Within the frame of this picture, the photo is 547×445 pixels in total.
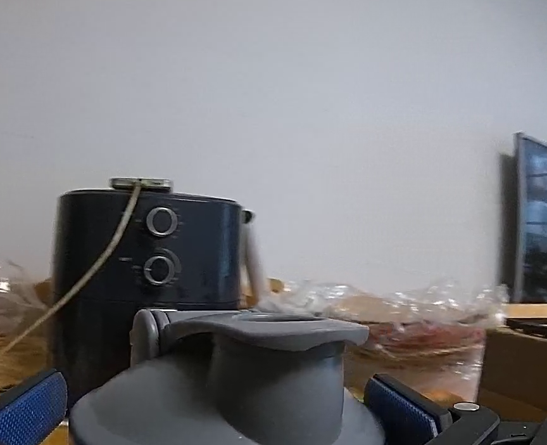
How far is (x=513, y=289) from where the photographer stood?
138.0 centimetres

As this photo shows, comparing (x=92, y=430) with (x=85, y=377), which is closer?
(x=92, y=430)

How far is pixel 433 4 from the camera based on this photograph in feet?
4.541

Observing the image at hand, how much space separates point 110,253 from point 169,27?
72.9cm

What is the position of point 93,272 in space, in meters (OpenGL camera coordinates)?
(-0.193, -0.052, -0.479)

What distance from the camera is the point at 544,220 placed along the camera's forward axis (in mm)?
1441

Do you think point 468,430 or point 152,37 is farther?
point 152,37

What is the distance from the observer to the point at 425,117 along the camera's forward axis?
1.331 metres

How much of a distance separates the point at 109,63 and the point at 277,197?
0.507m

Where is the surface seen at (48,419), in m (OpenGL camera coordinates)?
(-0.060, -0.052, -0.109)

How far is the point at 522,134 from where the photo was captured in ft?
4.617

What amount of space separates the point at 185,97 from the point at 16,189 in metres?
0.433

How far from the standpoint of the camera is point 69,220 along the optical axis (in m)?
0.555

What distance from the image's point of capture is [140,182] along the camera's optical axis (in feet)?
1.822

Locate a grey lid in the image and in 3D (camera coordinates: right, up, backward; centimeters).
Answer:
[227, 428], at (-0.9, -4.3, -9.2)

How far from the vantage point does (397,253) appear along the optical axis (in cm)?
127.1

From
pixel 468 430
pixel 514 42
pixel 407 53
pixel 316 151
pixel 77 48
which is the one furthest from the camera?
pixel 514 42

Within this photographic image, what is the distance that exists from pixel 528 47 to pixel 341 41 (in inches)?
36.04
